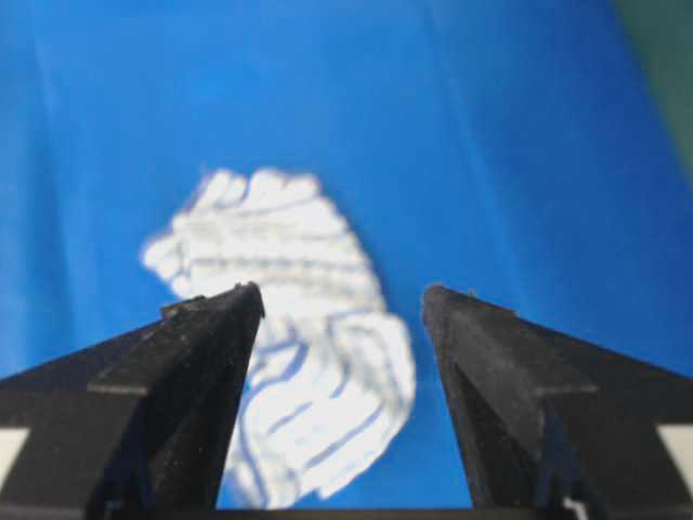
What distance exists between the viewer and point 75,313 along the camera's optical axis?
1.382ft

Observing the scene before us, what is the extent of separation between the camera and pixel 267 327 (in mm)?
425

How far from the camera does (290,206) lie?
0.450 meters

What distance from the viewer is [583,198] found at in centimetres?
48.3

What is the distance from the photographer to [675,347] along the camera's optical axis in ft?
1.475

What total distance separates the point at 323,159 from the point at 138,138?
12.2 cm

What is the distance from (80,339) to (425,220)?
226 mm

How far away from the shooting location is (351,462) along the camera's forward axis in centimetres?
39.9

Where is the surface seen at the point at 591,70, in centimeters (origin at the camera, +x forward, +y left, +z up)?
(52.1, -18.5, 14.8)

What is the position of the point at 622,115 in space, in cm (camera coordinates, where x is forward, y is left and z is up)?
(51.0, -20.3, 11.3)

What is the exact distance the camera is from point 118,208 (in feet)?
1.459

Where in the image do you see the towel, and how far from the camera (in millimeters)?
(293, 244), 441 millimeters

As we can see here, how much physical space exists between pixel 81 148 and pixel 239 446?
0.216 meters

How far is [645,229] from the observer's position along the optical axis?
48.0 centimetres

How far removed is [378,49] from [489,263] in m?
0.176
